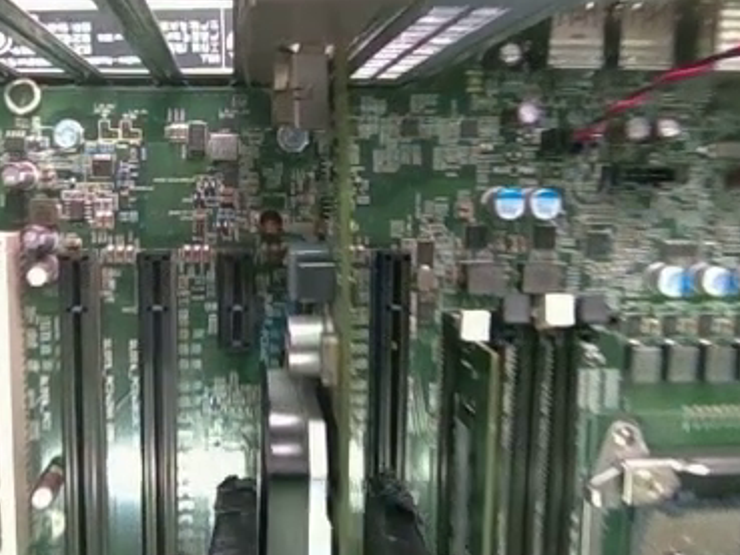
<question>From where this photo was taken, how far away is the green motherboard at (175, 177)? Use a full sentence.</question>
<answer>The z-distance from the camera to the green motherboard at (175, 177) is 20.1 centimetres.</answer>
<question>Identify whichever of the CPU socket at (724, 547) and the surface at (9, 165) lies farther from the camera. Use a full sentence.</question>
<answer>As for the CPU socket at (724, 547) and the surface at (9, 165), the farther away is the CPU socket at (724, 547).</answer>
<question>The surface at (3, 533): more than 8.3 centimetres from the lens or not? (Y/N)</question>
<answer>Y</answer>
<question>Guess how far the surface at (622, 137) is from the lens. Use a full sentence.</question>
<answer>The distance from the camera to the surface at (622, 137) comes out to 21.7 centimetres.</answer>
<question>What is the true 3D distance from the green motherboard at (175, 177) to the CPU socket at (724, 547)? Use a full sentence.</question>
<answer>distance from the green motherboard at (175, 177) to the CPU socket at (724, 547) is roughly 18.5 centimetres</answer>
